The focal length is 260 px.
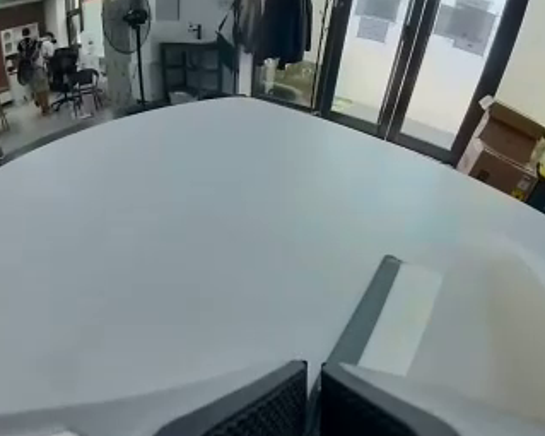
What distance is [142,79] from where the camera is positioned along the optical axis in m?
2.665

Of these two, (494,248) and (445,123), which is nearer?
(494,248)

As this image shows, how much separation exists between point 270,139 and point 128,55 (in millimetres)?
3721

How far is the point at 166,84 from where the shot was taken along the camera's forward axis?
3.043m

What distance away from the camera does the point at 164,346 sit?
123mm

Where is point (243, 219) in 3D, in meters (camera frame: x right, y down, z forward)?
(-0.023, 0.001, 0.204)

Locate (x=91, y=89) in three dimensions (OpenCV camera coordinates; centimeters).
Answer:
(-295.4, -205.9, 365.0)

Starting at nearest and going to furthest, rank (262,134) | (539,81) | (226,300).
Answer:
1. (226,300)
2. (262,134)
3. (539,81)

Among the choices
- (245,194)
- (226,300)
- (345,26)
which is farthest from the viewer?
(345,26)

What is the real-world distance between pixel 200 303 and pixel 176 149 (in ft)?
0.684

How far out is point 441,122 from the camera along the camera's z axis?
2.129 m

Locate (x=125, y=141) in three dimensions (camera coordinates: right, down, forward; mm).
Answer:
(-186, -97, 310)

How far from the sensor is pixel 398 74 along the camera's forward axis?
7.053 ft

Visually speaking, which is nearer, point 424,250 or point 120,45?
point 424,250

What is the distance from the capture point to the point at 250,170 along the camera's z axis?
266 millimetres

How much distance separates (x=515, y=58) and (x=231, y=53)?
2.772 m

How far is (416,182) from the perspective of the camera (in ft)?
0.915

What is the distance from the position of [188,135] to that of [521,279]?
39.9 centimetres

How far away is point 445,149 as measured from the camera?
220.3 centimetres

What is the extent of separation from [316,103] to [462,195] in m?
2.770

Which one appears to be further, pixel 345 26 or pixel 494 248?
pixel 345 26

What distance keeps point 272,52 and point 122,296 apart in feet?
8.293

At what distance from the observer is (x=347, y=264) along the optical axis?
0.172 m
